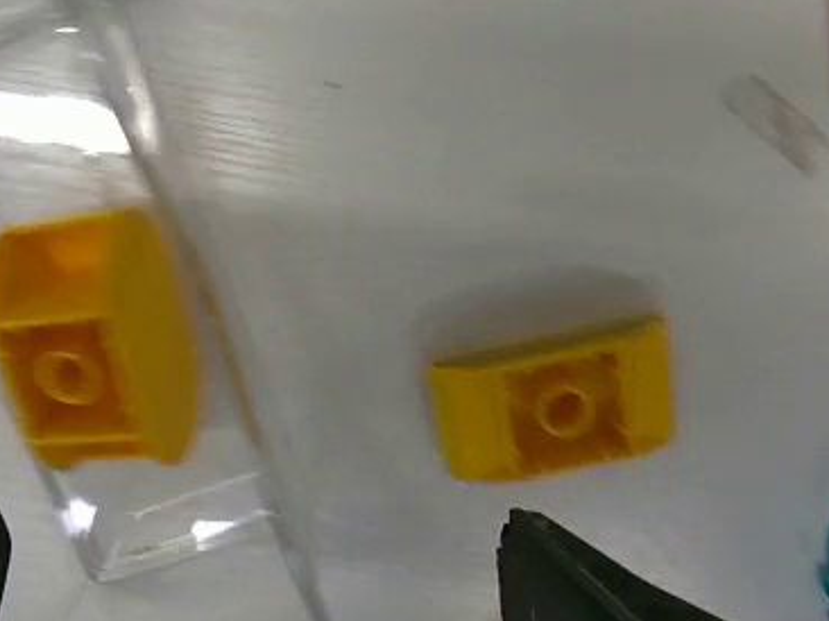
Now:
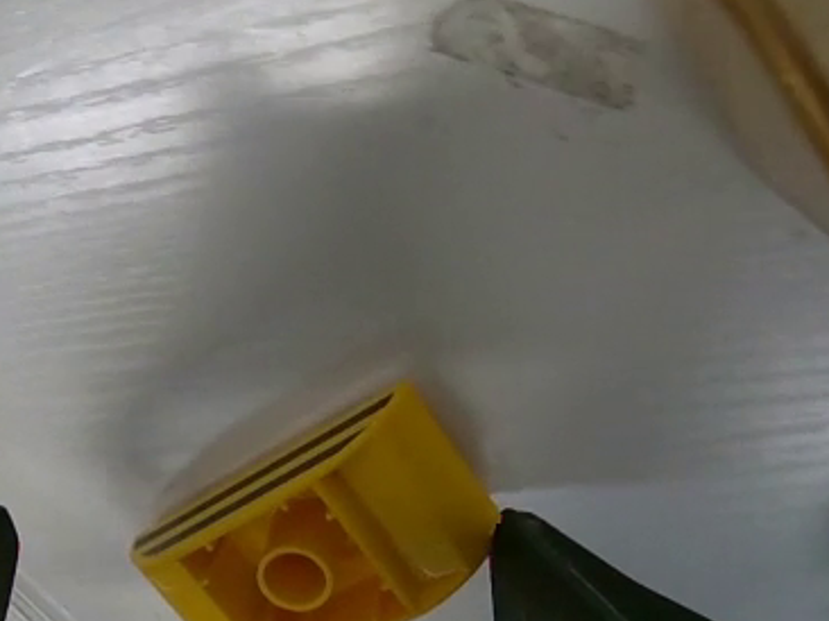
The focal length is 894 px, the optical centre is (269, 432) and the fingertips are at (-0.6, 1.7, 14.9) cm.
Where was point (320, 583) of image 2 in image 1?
[579, 418]
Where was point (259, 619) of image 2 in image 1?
[522, 433]
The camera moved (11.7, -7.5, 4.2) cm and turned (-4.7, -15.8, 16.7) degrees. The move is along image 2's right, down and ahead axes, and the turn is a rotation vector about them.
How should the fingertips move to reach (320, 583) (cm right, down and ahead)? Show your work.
In image 1: (579, 418)
Lens distortion: small
With the camera's turn undone = (579, 418) rotated by (4.7, 15.8, -16.7) degrees = (861, 195)
Shift in x = 861 - 320 = 541 px
Pixels from centre = 861 - 269 = 592 px
Depth = (focal length · move right - pixels from centre · move ahead) / shift = (894 · 11.7 - 592 · 4.2) / 541 = (10459.8 - 2486.4) / 541 = 7973.4 / 541 = 14.7 cm
Right of the camera = (x - centre x) · depth / focal length = (320 - 269) · 14.7 / 894 = 0.8 cm
Down from the camera = (y - centre y) · depth / focal length = (583 - 432) · 14.7 / 894 = 2.5 cm
From the fingertips = (right, down, depth) - fingertips = (0.8, 2.5, 14.7) - (-0.6, 1.7, 14.9) = (1.4, 0.8, -0.2) cm
Between the fingers? yes
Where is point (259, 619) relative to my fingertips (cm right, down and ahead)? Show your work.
In image 1: (522, 433)
Lens distortion: small
With the camera's turn undone = (522, 433) rotated by (4.7, 15.8, -16.7) degrees = (794, 234)
Shift in x = 794 - 259 = 535 px
Pixels from centre = 794 - 269 = 525 px
Depth = (focal length · move right - pixels from centre · move ahead) / shift = (894 · 11.7 - 525 · 4.2) / 535 = (10459.8 - 2205) / 535 = 8254.8 / 535 = 15.4 cm
Right of the camera = (x - centre x) · depth / focal length = (259 - 269) · 15.4 / 894 = -0.2 cm
Down from the camera = (y - centre y) · depth / focal length = (619 - 432) · 15.4 / 894 = 3.2 cm
From the fingertips = (right, down, depth) - fingertips = (-0.2, 3.2, 15.4) - (-0.6, 1.7, 14.9) = (0.4, 1.5, 0.5) cm
Between the fingers? maybe
